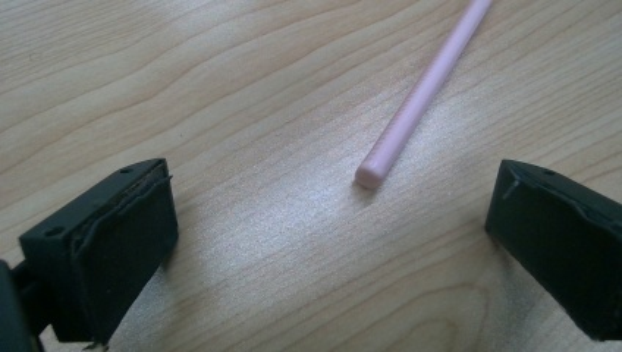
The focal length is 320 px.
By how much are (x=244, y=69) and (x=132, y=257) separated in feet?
0.26

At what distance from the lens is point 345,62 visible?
0.402ft

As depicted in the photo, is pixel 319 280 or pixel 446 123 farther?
pixel 446 123

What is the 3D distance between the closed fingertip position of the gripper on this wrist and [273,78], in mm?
46

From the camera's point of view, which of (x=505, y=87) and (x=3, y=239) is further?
(x=505, y=87)

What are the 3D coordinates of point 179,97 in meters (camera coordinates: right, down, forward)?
(-0.048, -0.029, 0.115)

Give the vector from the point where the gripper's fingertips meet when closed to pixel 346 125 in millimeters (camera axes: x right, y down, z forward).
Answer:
(3, -20, 0)

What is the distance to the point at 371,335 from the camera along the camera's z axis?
0.09 metres

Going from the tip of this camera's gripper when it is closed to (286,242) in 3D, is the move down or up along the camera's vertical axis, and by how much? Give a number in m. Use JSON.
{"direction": "down", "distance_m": 0.018}

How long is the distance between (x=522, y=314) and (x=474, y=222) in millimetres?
28

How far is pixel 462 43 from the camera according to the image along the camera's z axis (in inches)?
4.75

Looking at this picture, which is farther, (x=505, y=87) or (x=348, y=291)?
(x=505, y=87)

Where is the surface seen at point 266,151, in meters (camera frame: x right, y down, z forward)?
(-0.015, -0.008, 0.107)

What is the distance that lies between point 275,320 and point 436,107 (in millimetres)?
90

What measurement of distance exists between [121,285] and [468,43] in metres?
0.14

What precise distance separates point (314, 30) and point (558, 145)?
0.10 m

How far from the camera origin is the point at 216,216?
9.9cm

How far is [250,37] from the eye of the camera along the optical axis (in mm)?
126

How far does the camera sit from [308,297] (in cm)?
9.0

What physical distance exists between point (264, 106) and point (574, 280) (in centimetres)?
9.8

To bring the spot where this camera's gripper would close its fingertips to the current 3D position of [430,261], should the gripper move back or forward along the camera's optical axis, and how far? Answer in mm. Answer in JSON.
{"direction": "back", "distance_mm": 17}

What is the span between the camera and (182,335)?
8.6 centimetres

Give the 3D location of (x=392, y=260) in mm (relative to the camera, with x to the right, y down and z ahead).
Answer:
(24, 25, 94)

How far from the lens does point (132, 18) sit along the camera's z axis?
0.13 meters

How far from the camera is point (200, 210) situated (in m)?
0.10
